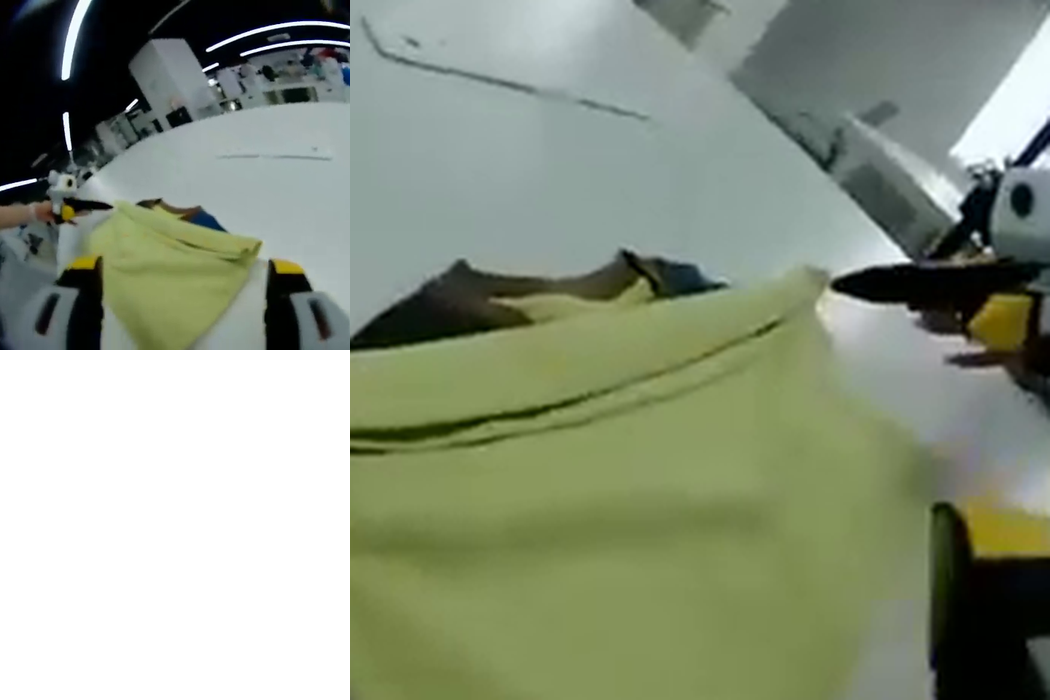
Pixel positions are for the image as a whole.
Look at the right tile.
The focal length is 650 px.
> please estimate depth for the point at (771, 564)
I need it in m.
The point at (771, 564) sits about 0.251 m away.
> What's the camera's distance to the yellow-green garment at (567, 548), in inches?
Roughly 7.3 in from the viewpoint.
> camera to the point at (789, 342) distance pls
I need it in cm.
Maybe 38.4 cm.
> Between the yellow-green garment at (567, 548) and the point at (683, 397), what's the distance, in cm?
Around 10.6 cm.
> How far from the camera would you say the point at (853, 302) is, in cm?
Close to 57.5 cm.
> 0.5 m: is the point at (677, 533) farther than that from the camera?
No
